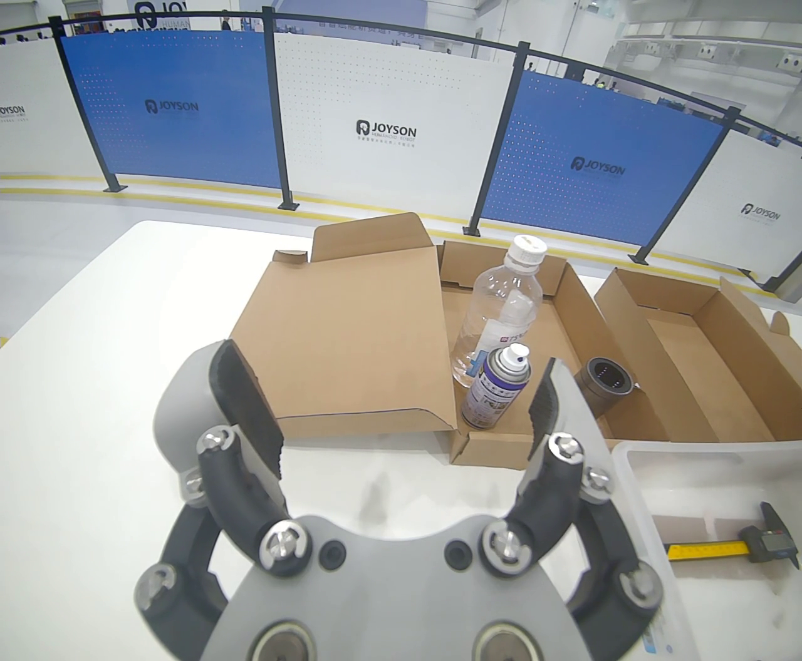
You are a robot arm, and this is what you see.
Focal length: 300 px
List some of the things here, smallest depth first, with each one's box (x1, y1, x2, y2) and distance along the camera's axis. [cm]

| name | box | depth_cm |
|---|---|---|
| spray can | [461, 343, 531, 429] | 26.5 |
| clear plastic bottle | [451, 235, 547, 387] | 27.3 |
| dark gray cylinder | [575, 357, 633, 418] | 32.4 |
| open cardboard box | [231, 213, 457, 438] | 35.4 |
| open cardboard box | [439, 241, 665, 469] | 45.5 |

